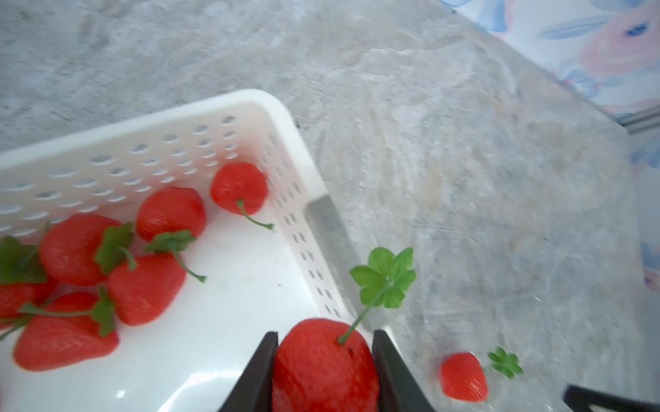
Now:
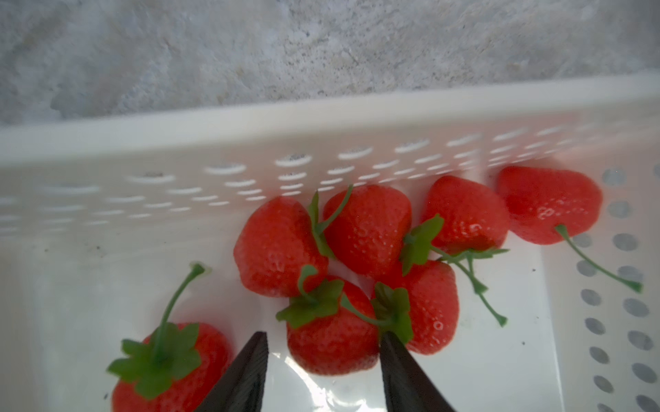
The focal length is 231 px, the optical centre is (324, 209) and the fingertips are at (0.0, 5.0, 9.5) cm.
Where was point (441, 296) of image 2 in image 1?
[139, 280]
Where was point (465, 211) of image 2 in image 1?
[147, 213]
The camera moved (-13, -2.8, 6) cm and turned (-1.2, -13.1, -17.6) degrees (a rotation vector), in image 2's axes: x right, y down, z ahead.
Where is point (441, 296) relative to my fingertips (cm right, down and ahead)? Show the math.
In image 1: (139, 280)
Lens distortion: small
Corrected for the turn = (139, 280) rotated by (1.2, 13.1, 17.6) degrees = (204, 222)
Shift in x = 204 - 441 = -237 px
Pixels from centre = 204 - 324 = -120 px
Depth = (focal length * move right - pixels from centre * move ahead) / shift = (231 * (-13) - (-120) * 6) / (-237) = (-3003 - (-720)) / (-237) = -2283 / (-237) = 9.6 cm
Right of the camera ≈ 4.9 cm
Down from the camera ≈ 3.4 cm
Offset = (right, down, depth) - fingertips = (4.9, 3.4, 9.6) - (0.0, 5.0, 9.5) = (4.9, -1.6, 0.1) cm
Between the fingers? maybe
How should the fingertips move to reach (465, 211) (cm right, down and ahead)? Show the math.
In image 1: (147, 213)
Lens distortion: small
Corrected for the turn = (147, 213) rotated by (1.2, 13.1, 17.6) degrees = (225, 168)
Shift in x = 225 - 465 = -240 px
Pixels from centre = 225 - 324 = -99 px
Depth = (focal length * move right - pixels from centre * move ahead) / shift = (231 * (-13) - (-99) * 6) / (-240) = (-3003 - (-594)) / (-240) = -2409 / (-240) = 10.0 cm
Right of the camera = (x - centre x) * depth / focal length = (465 - 324) * 10.0 / 231 = 6.1 cm
Down from the camera = (y - centre y) * depth / focal length = (211 - 209) * 10.0 / 231 = 0.1 cm
Offset = (right, down, depth) - fingertips = (6.1, 0.1, 10.0) - (0.0, 5.0, 9.5) = (6.1, -4.9, 0.5) cm
Between the fingers? no
